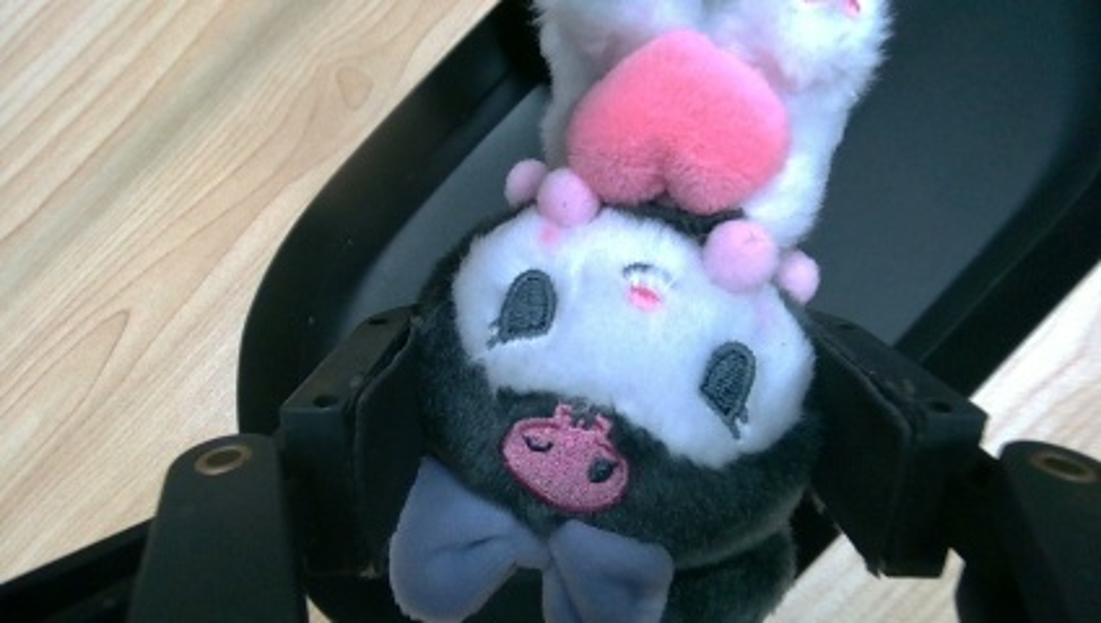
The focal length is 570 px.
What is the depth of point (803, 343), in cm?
7.7
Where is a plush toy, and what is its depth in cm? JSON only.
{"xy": [614, 346], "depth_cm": 6.9}
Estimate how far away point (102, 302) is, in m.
0.185
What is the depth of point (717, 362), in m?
0.070
